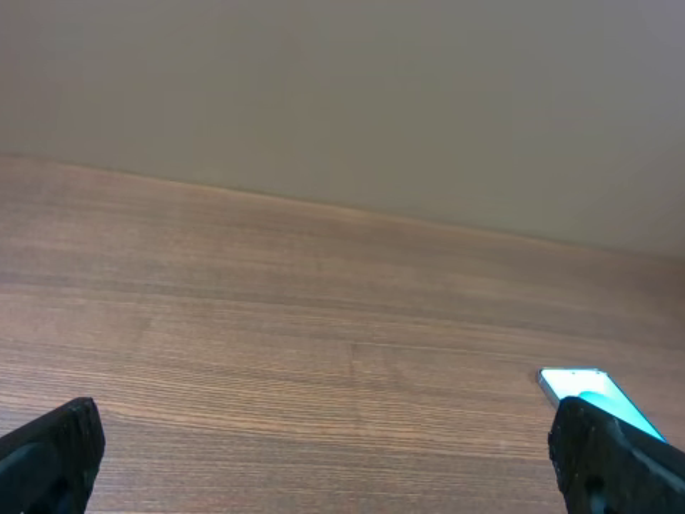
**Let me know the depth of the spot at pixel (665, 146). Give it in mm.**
The camera is 630 millimeters from the spot at pixel (665, 146).

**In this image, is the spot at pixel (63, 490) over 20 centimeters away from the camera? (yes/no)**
No.

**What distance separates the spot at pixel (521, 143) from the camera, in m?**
The spot at pixel (521, 143) sits about 0.612 meters away.

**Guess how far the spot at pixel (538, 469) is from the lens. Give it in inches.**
Close to 12.5 inches.

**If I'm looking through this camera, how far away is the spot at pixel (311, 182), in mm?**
Its depth is about 617 millimeters.

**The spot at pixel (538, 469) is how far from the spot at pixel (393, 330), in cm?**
~15.7 centimeters

